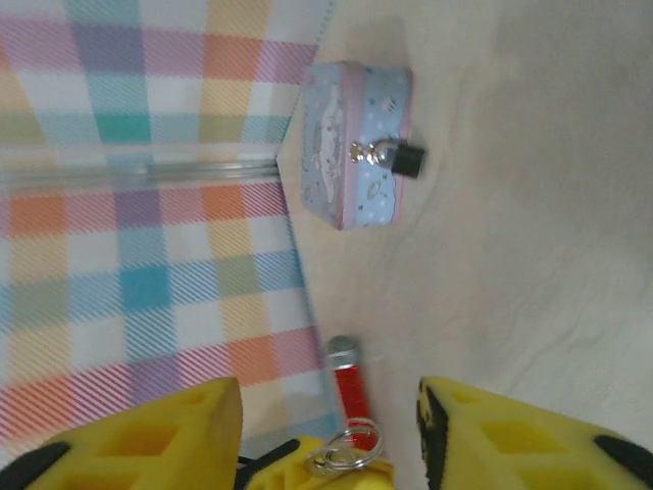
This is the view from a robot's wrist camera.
* **width across the padlock:** 3.1 centimetres
* **the padlock real-world length:** 7.3 centimetres
* **the pale blue tin distance from viewpoint:** 40.7 centimetres
* **the padlock depth from viewpoint:** 40.5 centimetres
* **3D distance between the padlock at pixel x=407, y=159 and the pale blue tin at pixel x=352, y=138:** 6.0 centimetres
